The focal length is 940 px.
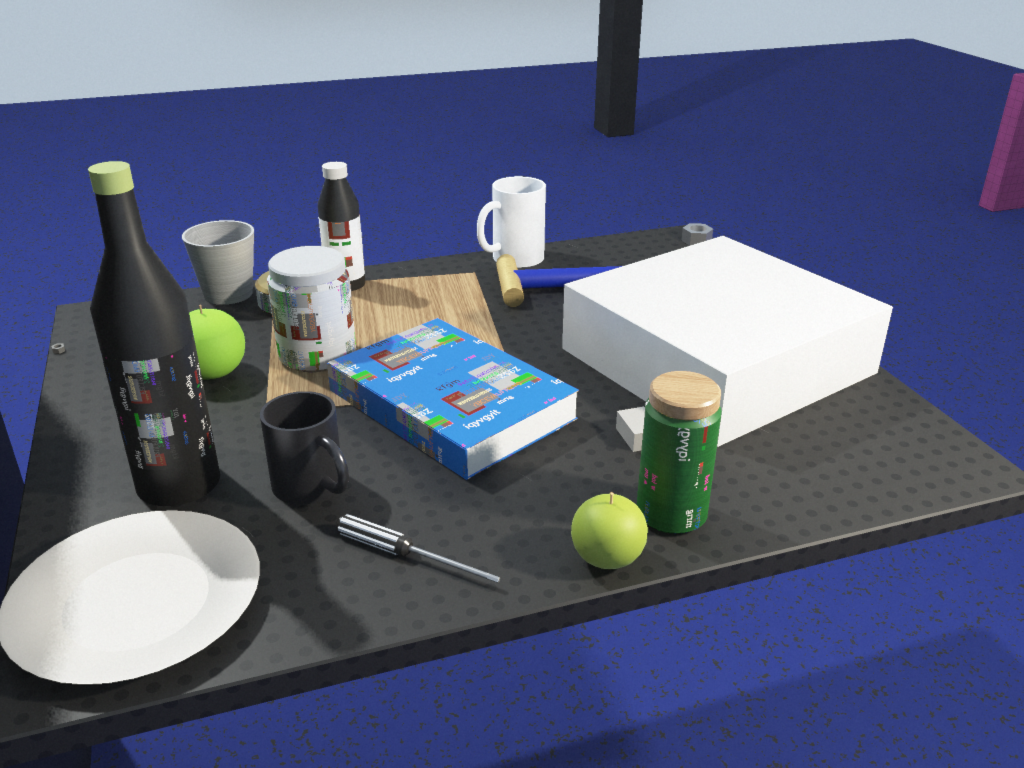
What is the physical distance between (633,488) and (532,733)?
771mm

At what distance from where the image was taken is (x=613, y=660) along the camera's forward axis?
5.317 feet

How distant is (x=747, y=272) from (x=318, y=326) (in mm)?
493

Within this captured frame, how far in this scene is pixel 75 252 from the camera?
10.362 feet

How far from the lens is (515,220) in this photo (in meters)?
1.276

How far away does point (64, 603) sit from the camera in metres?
0.738

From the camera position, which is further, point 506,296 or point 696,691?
point 696,691

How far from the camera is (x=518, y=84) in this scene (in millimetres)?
5216

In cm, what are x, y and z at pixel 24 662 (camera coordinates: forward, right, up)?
(67.0, -34.7, -19.8)

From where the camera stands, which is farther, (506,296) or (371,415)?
(506,296)

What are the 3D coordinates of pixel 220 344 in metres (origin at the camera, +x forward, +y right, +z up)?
(1.005, -0.311, 0.042)

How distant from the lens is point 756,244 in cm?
323.1

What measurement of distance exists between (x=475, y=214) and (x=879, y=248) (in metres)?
1.421

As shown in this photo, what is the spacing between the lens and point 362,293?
48.51 inches

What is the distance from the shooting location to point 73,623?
0.720 m

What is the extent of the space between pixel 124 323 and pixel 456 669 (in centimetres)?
102.5

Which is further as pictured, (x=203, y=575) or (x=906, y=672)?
(x=906, y=672)
